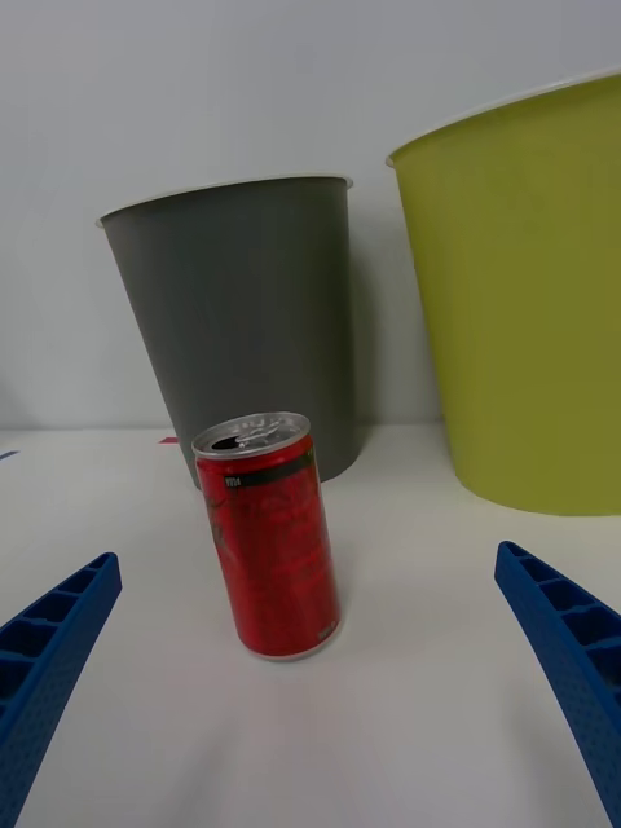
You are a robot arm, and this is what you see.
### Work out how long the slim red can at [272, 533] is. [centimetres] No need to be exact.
11 centimeters

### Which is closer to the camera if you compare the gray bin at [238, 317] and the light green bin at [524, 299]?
the light green bin

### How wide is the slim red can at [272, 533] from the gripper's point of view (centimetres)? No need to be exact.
5 centimeters

